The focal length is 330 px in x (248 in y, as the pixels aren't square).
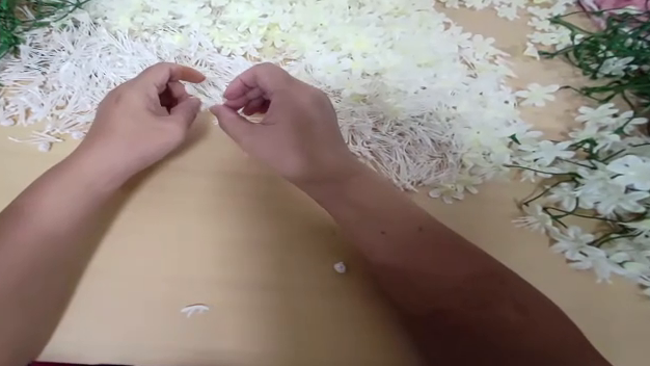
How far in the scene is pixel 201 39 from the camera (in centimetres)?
26.7

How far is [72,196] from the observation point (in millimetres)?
158

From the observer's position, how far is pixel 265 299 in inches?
9.79

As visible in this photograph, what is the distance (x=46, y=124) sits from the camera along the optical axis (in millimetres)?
207

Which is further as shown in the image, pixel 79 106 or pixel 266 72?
pixel 79 106

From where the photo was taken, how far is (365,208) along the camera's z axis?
0.22 meters

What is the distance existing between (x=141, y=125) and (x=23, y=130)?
0.13m

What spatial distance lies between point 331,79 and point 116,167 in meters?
0.22

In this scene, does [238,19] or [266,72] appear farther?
[238,19]

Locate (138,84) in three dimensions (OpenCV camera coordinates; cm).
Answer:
(-11.4, -8.3, 17.8)

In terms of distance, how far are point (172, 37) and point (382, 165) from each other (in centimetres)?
24.6

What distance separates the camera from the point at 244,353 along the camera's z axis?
0.23 metres

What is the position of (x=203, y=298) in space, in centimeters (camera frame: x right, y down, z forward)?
(-8.4, 10.8, 23.1)

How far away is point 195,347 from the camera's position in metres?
0.22

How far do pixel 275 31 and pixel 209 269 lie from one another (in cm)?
29.9

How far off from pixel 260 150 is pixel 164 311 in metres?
0.16

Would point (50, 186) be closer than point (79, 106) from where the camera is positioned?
Yes

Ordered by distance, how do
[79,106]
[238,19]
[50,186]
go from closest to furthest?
[50,186]
[79,106]
[238,19]

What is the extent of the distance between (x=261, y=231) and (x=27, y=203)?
6.51 inches

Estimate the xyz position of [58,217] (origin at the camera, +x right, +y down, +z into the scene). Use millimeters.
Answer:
(-146, 28, 155)

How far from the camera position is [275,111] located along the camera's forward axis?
0.637ft

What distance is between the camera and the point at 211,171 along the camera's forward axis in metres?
0.26

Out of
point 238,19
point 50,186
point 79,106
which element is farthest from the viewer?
point 238,19
